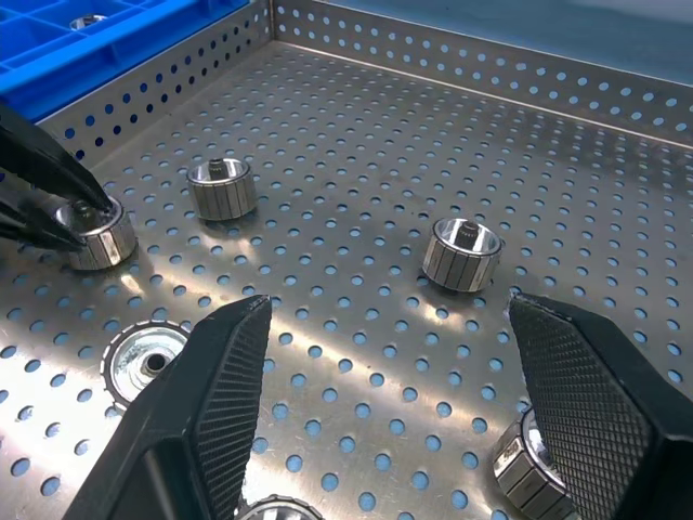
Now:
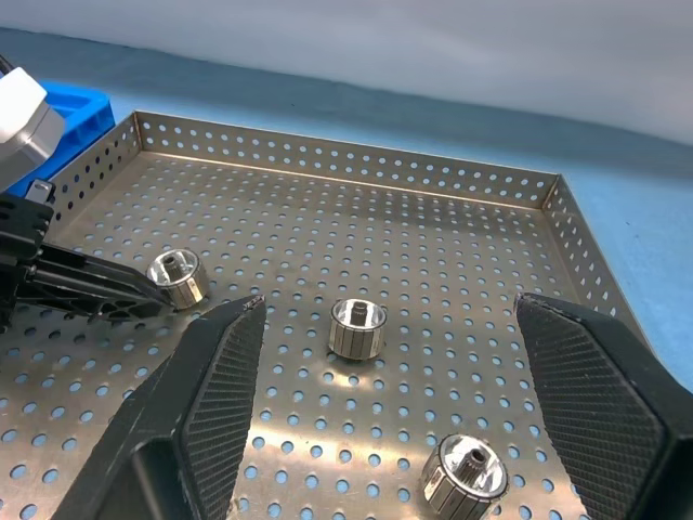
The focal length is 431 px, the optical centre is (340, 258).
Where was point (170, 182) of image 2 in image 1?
[293, 73]
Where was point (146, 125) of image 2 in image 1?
[281, 9]
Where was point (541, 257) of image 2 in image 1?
out of view
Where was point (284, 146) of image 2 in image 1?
[423, 44]
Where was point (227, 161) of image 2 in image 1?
[358, 59]
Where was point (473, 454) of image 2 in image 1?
hidden
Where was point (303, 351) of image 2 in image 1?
[391, 268]
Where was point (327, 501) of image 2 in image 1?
[375, 436]
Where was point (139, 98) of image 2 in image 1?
out of view
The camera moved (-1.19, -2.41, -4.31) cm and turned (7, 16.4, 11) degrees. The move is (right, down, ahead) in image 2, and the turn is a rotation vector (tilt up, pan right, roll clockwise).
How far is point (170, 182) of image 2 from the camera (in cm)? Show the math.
Same point in image 1: (293, 73)
Lens distortion: small
Without the rotation = (293, 73) rotated by (-7, -16.4, -11) degrees = (134, 144)
Parallax in y = 144 - 182 = -38 px
Pixels from centre = 144 - 258 = -114 px
Depth = (focal length * move down - pixels from centre * move ahead) / parallax = (431 * (-2.41) - (-114) * (-4.31)) / (-38) = (-1038.71 - 491.34) / (-38) = -1530.05 / (-38) = 40.3 cm
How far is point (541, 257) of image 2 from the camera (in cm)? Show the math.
Same point in image 1: out of view, so can't triangulate
Depth ~ 36.7 cm
